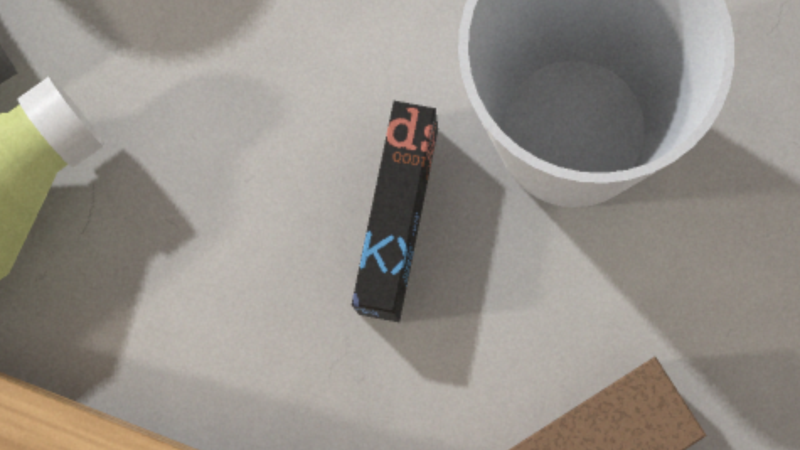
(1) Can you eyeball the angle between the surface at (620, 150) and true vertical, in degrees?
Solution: Approx. 90 deg.
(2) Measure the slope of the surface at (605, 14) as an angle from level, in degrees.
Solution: Approx. 83 deg.
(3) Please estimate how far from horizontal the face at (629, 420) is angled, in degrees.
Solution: Approx. 0 deg.
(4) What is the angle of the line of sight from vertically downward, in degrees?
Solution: Approx. 11 deg.
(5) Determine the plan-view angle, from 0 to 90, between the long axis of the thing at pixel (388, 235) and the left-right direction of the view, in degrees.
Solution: Approx. 79 deg.
